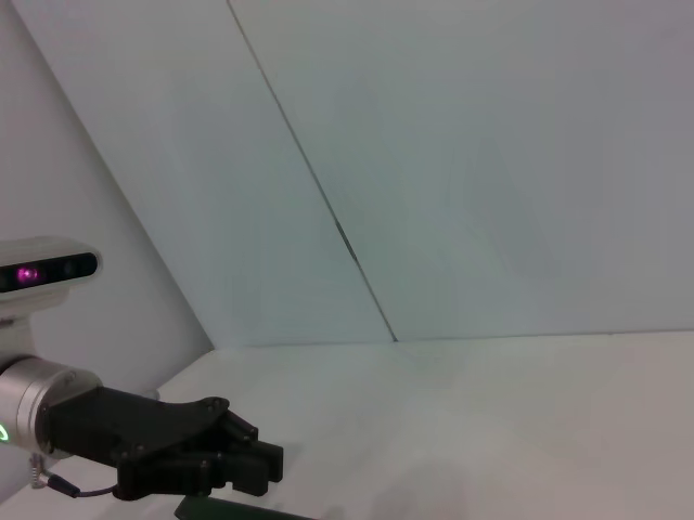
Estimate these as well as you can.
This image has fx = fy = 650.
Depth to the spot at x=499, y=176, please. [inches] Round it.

Around 22 inches.

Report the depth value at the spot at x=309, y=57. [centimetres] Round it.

Roughly 60 centimetres.

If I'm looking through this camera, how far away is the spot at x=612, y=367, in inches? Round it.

The depth is 21 inches.

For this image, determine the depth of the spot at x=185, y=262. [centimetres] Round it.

Depth: 92 centimetres.

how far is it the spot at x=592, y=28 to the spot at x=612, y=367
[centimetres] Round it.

Roughly 26 centimetres.

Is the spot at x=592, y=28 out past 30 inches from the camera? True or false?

false

